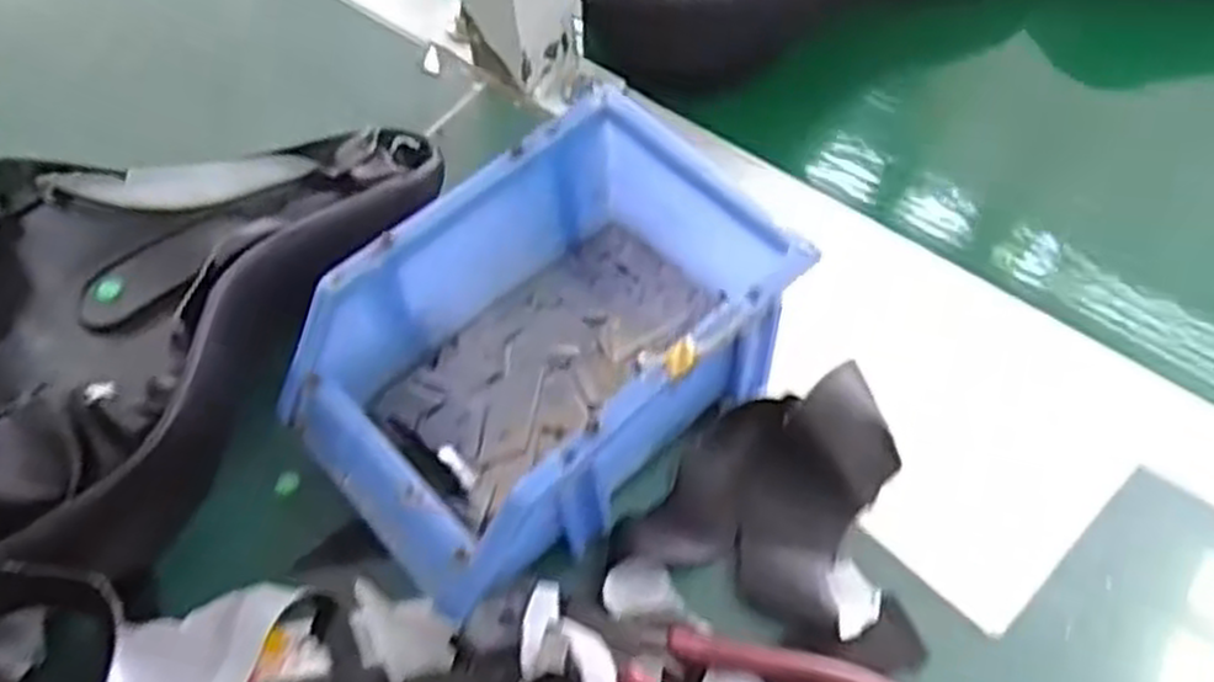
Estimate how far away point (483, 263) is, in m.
0.327
